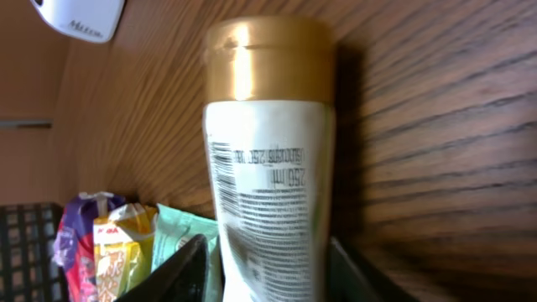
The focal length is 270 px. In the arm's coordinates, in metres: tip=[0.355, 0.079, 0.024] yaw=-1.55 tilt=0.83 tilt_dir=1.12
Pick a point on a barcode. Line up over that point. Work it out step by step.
Barcode: at (221, 151)
Going straight down, the gripper lands at: (265, 249)
Gap right in the image ≈ -0.007 m
Gap up in the image ≈ 0.034 m
Image right, in the arm's axes = (cos(yaw), sin(yaw)) = (cos(-1.55), sin(-1.55)) = (0.021, -1.000)
Image up, in the arm's axes = (-sin(yaw), cos(yaw)) = (1.000, 0.021)
Move = gap right * image right + gap up * image up = -0.007 * (0.021, -1.000) + 0.034 * (1.000, 0.021) = (0.034, 0.008) m
Target = tip + move = (0.355, 0.079) + (0.034, 0.008) = (0.389, 0.087) m
Distance to move = sqrt(0.034^2 + 0.008^2) = 0.035 m
Lined up to begin with (within 0.02 m)? 0.035 >= 0.02, so no
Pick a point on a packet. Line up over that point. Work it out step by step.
Packet: at (179, 225)
Going straight down, the gripper lands at: (265, 249)
Gap right in the image ≈ -0.113 m
Gap up in the image ≈ -0.028 m, after correcting for the viewing angle (in raw pixels, the point is above the landing spot)
Image right, in the arm's axes = (cos(yaw), sin(yaw)) = (cos(-1.55), sin(-1.55)) = (0.021, -1.000)
Image up, in the arm's axes = (-sin(yaw), cos(yaw)) = (1.000, 0.021)
Move = gap right * image right + gap up * image up = -0.113 * (0.021, -1.000) + (-0.028) * (1.000, 0.021) = (-0.030, 0.112) m
Target = tip + move = (0.355, 0.079) + (-0.030, 0.112) = (0.325, 0.191) m
Distance to move = sqrt((-0.030)^2 + 0.112^2) = 0.116 m
Lined up to begin with (within 0.02 m)? 0.116 >= 0.02, so no
